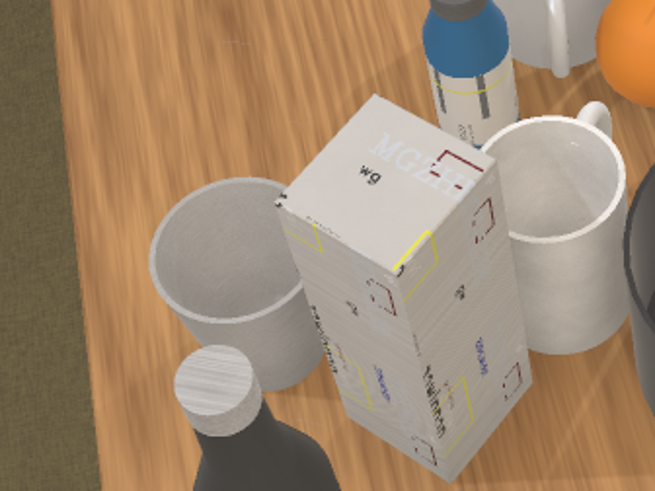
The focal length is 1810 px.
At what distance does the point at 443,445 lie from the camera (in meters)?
0.86

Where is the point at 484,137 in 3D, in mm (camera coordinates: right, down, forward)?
(85, -59, 977)

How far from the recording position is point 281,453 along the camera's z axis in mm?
715

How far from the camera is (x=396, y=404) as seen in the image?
85.4cm

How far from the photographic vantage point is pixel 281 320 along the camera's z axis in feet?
2.85

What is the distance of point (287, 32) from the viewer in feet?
3.52

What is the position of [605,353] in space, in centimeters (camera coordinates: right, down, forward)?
(14.1, 5.5, 91.6)

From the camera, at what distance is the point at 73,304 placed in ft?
6.07

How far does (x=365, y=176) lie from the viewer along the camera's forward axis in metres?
0.76

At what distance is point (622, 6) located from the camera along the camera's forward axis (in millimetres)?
960

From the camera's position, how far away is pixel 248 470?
0.70 metres
